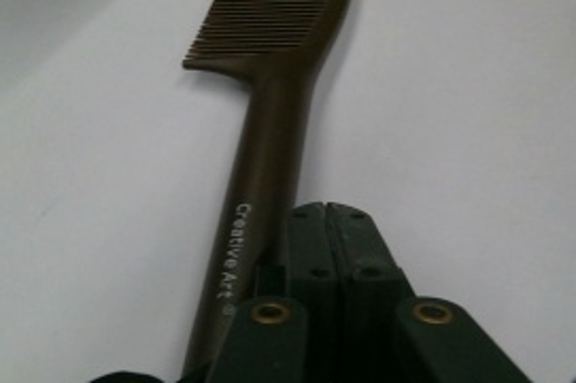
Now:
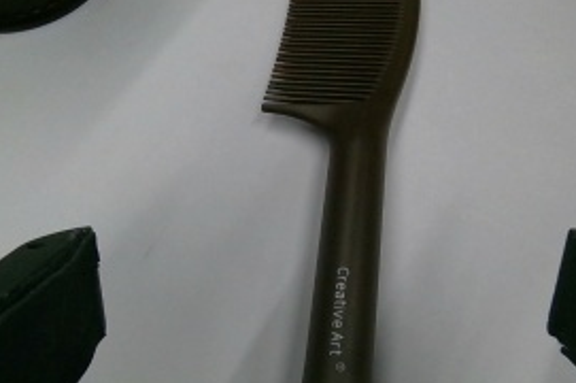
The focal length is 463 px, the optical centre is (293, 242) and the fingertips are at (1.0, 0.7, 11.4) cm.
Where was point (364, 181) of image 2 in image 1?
[281, 122]
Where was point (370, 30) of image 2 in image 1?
out of view
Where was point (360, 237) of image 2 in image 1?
[270, 174]
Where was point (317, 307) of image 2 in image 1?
[218, 248]
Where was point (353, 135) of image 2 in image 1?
[272, 78]
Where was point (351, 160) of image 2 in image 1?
[268, 102]
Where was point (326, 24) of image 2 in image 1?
out of view
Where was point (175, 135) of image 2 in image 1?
[92, 97]
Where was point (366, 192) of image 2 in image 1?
[282, 133]
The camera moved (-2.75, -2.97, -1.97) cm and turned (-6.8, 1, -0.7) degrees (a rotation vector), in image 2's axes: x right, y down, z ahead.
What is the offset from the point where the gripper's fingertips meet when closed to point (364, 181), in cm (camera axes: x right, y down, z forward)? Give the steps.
Same point in image 1: (281, 122)
Lens distortion: small
Without the rotation = (281, 122) rotated by (6.8, -1, 0.7) degrees = (274, 61)
Disparity in y = 61 - 181 = -120 px
Pixels from centre = 61 - 242 = -181 px
Depth = (focal length * move down - pixels from centre * move ahead) / disparity = (463 * (-2.97) - (-181) * (-1.97)) / (-120) = (-1375.11 - 356.57) / (-120) = -1731.68 / (-120) = 14.4 cm
Right of the camera = (x - centre x) * depth / focal length = (364 - 293) * 14.4 / 463 = 2.2 cm
Down from the camera = (y - centre y) * depth / focal length = (181 - 242) * 14.4 / 463 = -1.9 cm
Offset = (right, down, depth) - fingertips = (2.2, -1.9, 14.4) - (1.0, 0.7, 11.4) = (1.2, -2.6, 3.0) cm
Would closing now pinch that exact spot? no
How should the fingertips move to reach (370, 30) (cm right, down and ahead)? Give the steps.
Same point in image 1: out of view, so can't triangulate
Depth: about 17.4 cm
Right of the camera = (x - centre x) * depth / focal length = (370 - 293) * 17.4 / 463 = 2.9 cm
Down from the camera = (y - centre y) * depth / focal length = (30 - 242) * 17.4 / 463 = -8.0 cm
Offset = (right, down, depth) - fingertips = (2.9, -8.0, 17.4) - (1.0, 0.7, 11.4) = (1.9, -8.7, 6.0) cm
Would closing now pinch that exact spot? no
